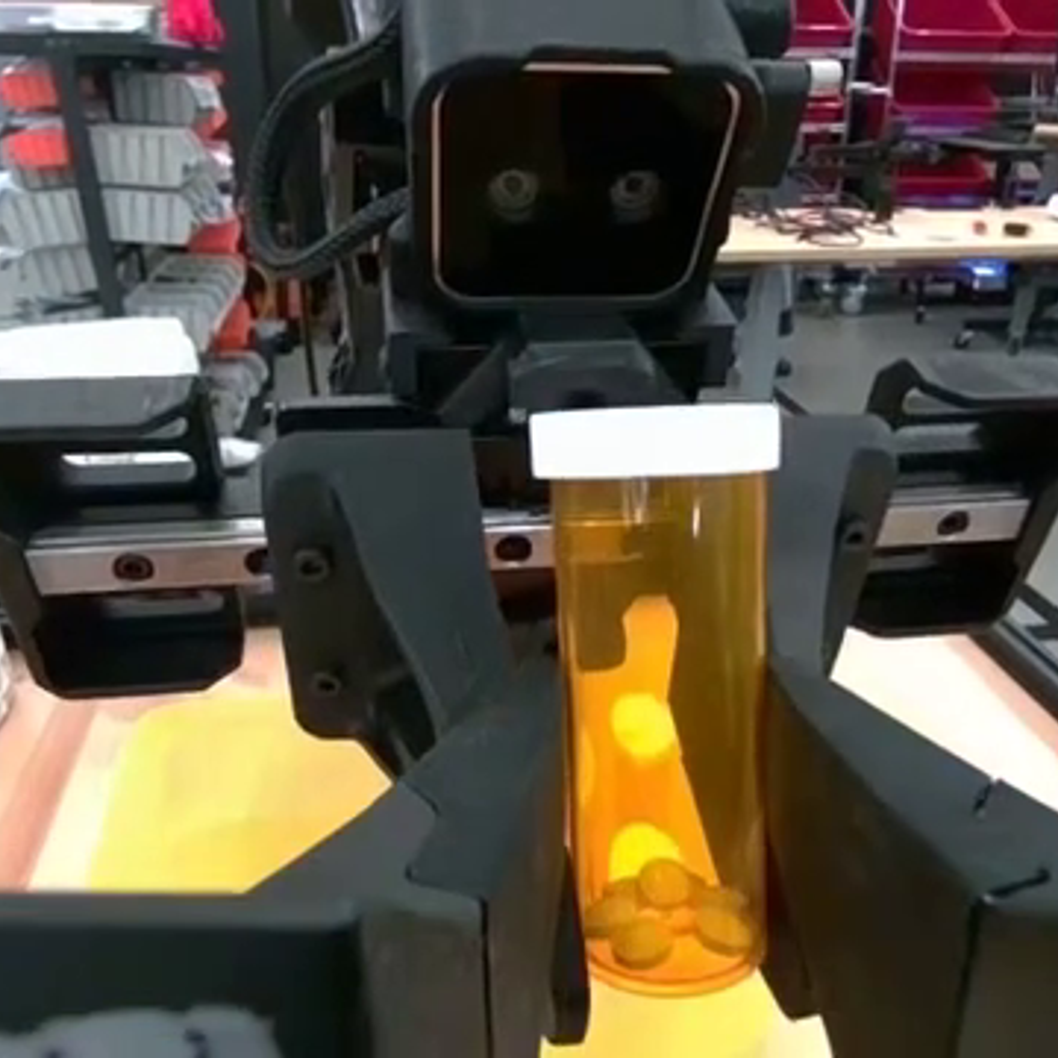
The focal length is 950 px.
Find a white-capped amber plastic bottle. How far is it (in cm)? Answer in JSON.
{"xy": [656, 471], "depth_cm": 9.4}
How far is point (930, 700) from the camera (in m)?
0.552
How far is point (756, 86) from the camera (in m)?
0.136
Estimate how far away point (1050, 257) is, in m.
2.467
